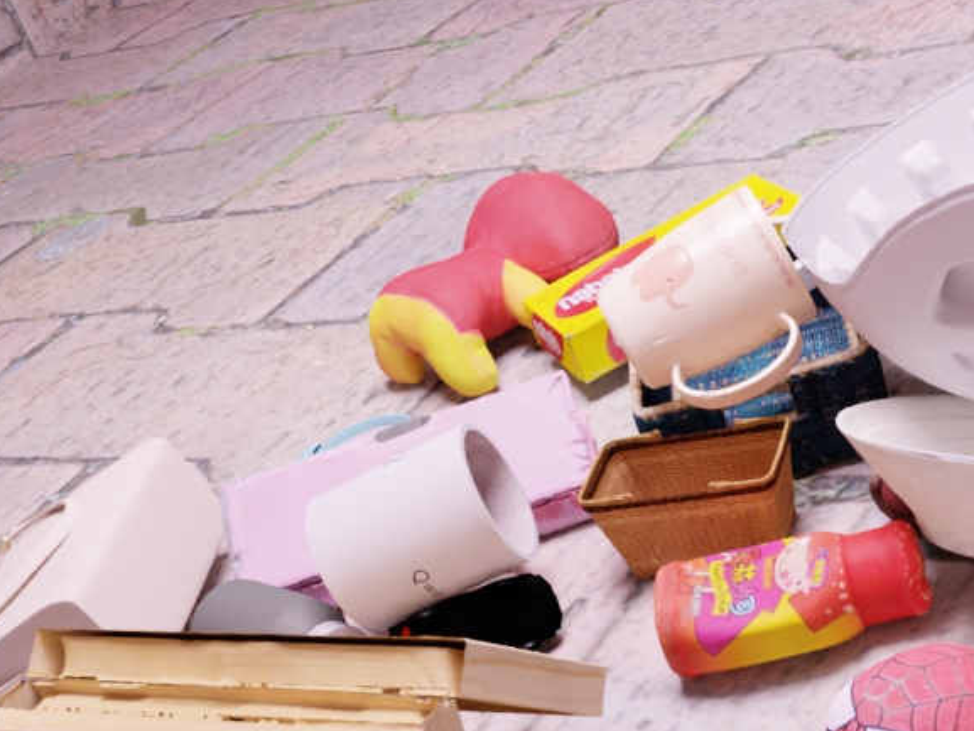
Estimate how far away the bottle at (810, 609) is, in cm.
76.9
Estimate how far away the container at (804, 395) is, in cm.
95.5
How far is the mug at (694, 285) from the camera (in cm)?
86.0
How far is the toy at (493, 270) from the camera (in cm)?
116.7
